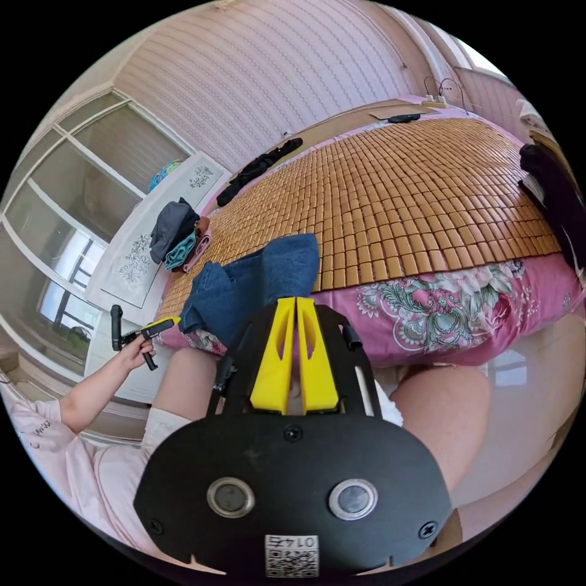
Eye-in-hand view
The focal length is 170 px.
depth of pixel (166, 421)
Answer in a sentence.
The camera sees pixel (166, 421) at a depth of 219mm.
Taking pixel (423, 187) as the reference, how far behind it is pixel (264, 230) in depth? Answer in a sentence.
The extra depth of pixel (264, 230) over pixel (423, 187) is 239mm.
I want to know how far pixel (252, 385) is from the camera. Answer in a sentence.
Relative to the camera, pixel (252, 385) sits at a depth of 64mm.
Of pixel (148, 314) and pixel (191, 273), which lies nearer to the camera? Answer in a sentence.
Between pixel (148, 314) and pixel (191, 273), the lens is nearest to pixel (191, 273).
